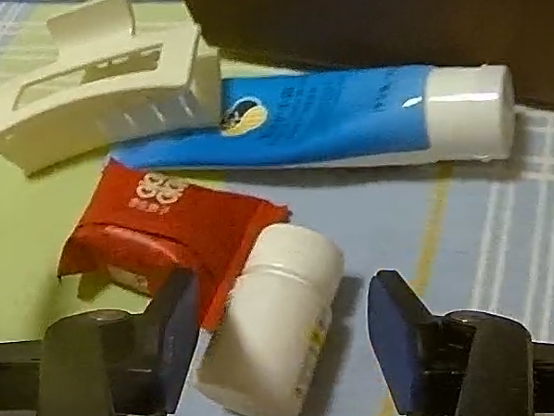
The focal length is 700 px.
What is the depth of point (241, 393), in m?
0.133
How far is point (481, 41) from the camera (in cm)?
20.0
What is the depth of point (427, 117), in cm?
19.3
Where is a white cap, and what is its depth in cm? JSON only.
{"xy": [471, 104], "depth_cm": 18.8}
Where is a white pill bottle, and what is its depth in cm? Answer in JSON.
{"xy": [260, 359], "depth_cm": 13.3}
